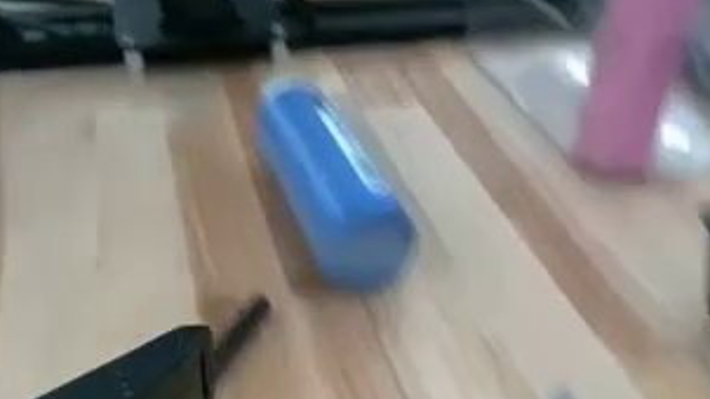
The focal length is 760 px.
How far into the scene is pixel 440,393, counting from the camera?
A. 31.9 centimeters B. 15.5 centimeters
=> A. 31.9 centimeters
If I drew a straight line from pixel 440,393 to pixel 62,76, how long would it be?
A. 38.0 centimeters B. 92.8 centimeters C. 24.3 centimeters D. 59.3 centimeters
=> A. 38.0 centimeters
distance camera pixel 377,29
A. 62.1 centimeters B. 30.1 centimeters
=> A. 62.1 centimeters
